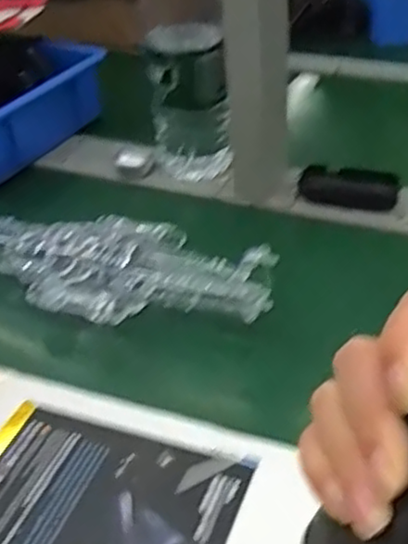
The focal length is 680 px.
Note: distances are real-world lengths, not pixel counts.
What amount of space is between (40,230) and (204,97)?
0.229 m

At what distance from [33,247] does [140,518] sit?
0.921 ft

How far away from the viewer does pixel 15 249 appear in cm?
64.8

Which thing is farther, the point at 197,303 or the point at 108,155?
the point at 108,155

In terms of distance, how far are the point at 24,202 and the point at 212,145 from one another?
23.8cm

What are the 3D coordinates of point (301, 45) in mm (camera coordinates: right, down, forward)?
(169, -392, 1142)

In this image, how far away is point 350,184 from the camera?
2.432ft

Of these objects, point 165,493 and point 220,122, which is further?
point 220,122

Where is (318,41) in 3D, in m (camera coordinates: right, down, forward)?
(0.198, -0.400, 1.140)

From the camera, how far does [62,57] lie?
86.2 cm

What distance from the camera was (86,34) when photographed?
0.979 m

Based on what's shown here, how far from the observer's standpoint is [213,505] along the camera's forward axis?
0.465m

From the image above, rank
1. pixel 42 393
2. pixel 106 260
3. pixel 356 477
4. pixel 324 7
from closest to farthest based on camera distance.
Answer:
pixel 356 477
pixel 42 393
pixel 106 260
pixel 324 7

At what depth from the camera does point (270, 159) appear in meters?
0.784

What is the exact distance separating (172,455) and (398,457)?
0.330 metres

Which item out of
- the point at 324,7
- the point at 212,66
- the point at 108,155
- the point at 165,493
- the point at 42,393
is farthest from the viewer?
the point at 324,7

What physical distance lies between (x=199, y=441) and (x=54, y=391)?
13.5cm

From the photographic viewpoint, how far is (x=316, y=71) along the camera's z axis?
3.357ft

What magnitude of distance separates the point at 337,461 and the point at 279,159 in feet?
2.048

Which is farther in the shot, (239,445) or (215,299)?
(215,299)

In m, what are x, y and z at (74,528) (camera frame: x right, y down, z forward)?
(-0.085, 0.169, 0.471)

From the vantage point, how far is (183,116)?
0.760m

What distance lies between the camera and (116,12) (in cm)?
97.4
